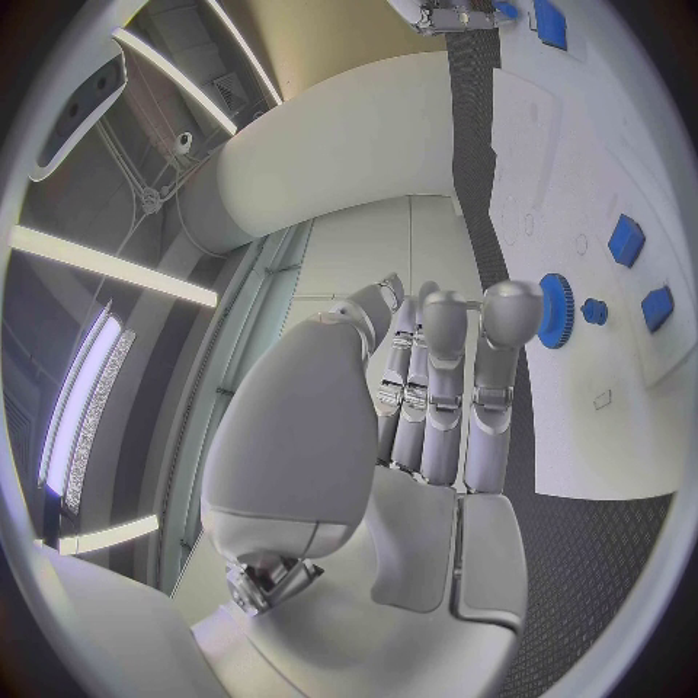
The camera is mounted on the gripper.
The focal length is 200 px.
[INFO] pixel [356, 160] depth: 103 cm
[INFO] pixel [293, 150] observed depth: 96 cm
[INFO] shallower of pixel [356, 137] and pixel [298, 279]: pixel [356, 137]
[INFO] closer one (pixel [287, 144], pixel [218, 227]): pixel [287, 144]
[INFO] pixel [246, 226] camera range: 140 cm
